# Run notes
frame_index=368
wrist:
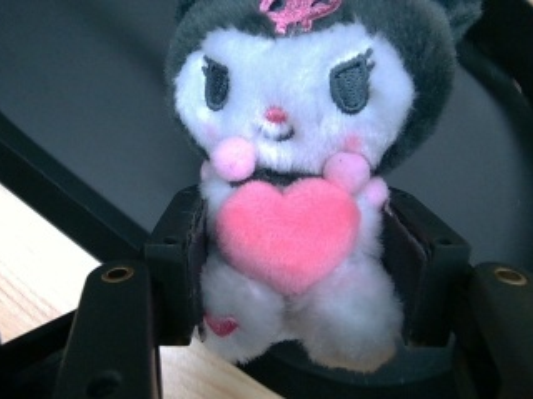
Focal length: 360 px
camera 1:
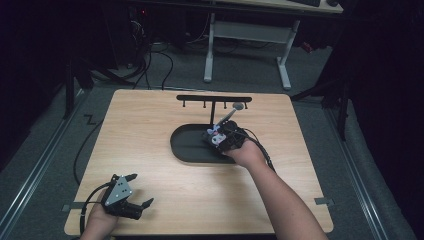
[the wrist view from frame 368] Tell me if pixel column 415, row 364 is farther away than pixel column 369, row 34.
yep
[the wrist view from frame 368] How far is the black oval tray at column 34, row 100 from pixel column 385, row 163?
5.6 inches
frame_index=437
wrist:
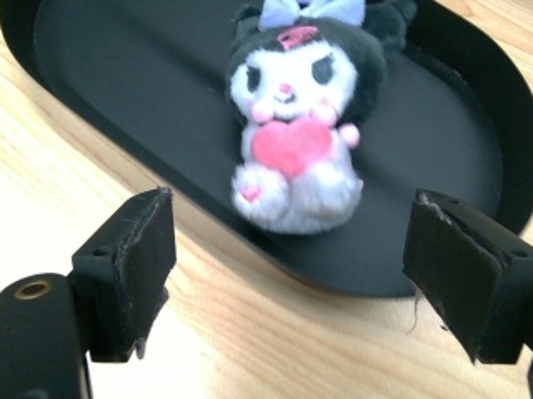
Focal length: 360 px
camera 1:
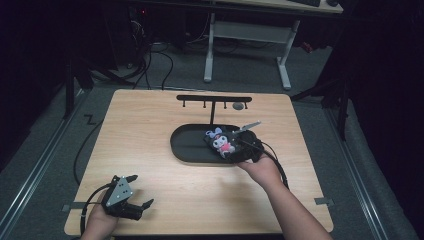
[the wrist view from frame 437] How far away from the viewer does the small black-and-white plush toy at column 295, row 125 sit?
5.7 inches
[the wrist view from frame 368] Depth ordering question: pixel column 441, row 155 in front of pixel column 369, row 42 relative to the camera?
nope
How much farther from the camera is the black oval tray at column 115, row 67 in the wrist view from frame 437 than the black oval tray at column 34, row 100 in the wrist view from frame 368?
2.5 inches
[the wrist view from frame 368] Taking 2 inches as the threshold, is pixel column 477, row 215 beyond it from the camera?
yep
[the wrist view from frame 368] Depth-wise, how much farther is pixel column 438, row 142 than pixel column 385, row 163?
3.0 inches
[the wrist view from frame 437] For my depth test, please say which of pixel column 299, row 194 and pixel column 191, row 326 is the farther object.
pixel column 191, row 326
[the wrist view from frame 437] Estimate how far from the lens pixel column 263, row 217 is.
5.6 inches
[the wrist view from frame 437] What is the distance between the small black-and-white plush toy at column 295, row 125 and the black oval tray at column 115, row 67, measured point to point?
5.0 inches
